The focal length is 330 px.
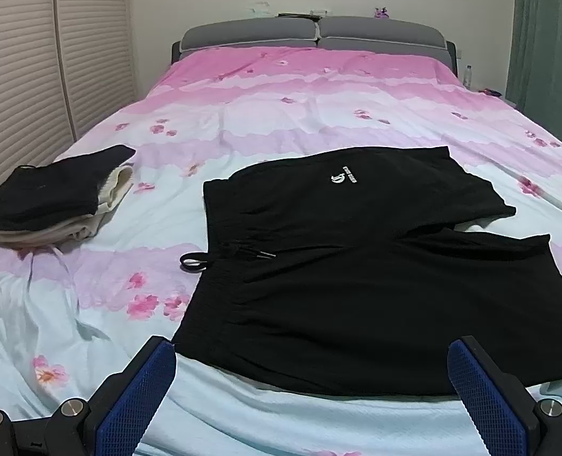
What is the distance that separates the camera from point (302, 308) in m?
0.363

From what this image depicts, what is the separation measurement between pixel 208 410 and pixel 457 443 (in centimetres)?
23.3

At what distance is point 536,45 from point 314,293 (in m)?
2.402

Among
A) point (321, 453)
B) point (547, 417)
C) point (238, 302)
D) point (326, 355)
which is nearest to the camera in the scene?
point (547, 417)

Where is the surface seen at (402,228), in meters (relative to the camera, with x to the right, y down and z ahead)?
(0.177, -0.001, 0.459)

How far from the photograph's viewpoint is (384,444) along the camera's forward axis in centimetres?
23.0

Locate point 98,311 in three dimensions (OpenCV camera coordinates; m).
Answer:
(-0.243, 0.105, 0.377)

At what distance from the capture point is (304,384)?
288mm

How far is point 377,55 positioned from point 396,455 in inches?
71.22

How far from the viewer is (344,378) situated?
29.0cm

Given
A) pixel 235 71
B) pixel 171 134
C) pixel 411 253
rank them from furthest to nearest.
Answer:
pixel 235 71
pixel 171 134
pixel 411 253

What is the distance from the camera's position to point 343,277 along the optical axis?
397 mm

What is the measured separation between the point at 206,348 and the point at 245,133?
574 mm

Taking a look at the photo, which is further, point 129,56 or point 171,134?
point 129,56

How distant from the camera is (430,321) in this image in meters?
0.337

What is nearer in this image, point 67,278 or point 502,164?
point 67,278

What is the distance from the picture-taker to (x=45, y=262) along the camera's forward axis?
45.1 centimetres

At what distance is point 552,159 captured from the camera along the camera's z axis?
0.638m

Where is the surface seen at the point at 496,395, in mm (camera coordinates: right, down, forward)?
(58, 45, 67)

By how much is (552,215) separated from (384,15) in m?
2.087

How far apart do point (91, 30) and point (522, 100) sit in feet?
9.640

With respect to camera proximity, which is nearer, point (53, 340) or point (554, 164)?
point (53, 340)

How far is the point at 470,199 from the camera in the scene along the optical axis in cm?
50.8
